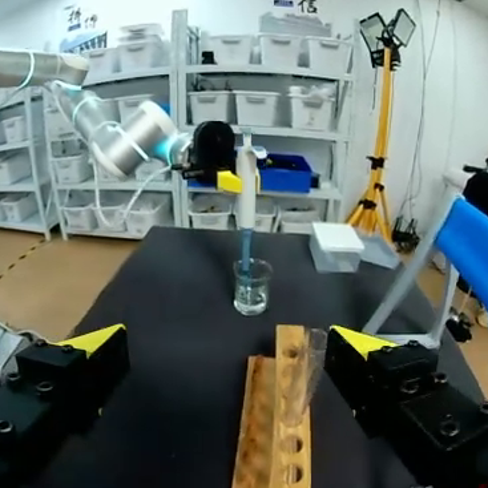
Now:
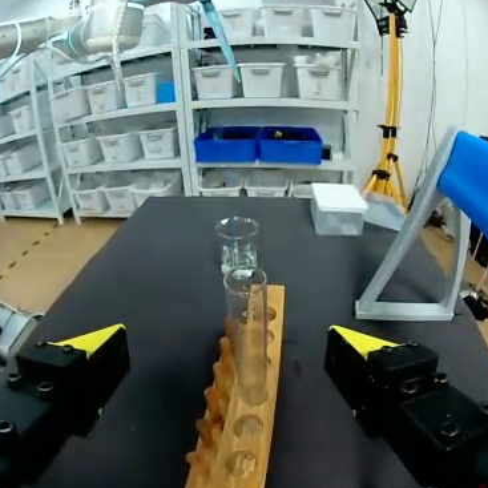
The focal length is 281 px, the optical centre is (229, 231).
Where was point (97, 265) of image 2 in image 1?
[110, 296]
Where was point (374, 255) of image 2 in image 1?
[369, 291]
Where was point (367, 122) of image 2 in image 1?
[356, 153]
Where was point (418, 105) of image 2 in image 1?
[405, 136]
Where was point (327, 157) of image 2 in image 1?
[315, 186]
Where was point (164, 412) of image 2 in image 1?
[198, 438]
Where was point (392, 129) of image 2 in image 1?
[380, 160]
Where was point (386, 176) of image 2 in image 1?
[372, 205]
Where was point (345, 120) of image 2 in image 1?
[333, 149]
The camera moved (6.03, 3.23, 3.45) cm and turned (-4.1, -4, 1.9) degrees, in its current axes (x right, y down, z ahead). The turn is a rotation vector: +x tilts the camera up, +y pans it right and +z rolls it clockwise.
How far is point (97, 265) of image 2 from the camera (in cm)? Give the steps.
Same point in image 1: (110, 296)
Lens distortion: too large to triangulate
Depth ≈ 50.3 cm
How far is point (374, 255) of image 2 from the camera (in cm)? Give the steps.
Same point in image 1: (369, 291)
Lens distortion: too large to triangulate
Depth ≈ 47.7 cm
